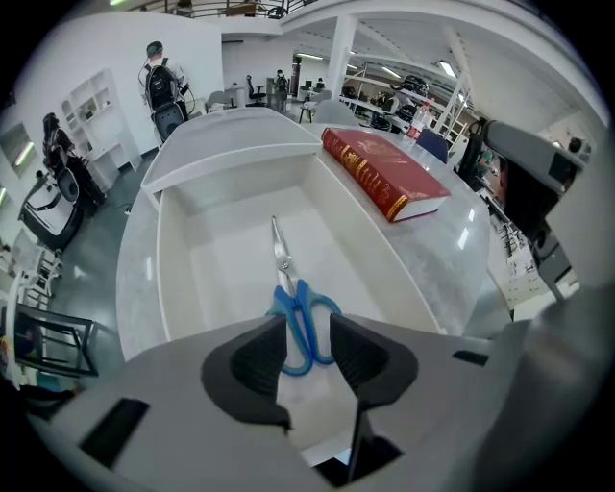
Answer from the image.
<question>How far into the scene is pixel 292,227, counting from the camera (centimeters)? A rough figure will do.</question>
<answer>It's 16 cm away.</answer>
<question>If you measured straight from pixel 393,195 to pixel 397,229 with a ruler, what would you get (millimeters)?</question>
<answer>54 mm or so.</answer>
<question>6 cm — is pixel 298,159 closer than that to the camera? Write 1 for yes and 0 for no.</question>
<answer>0</answer>
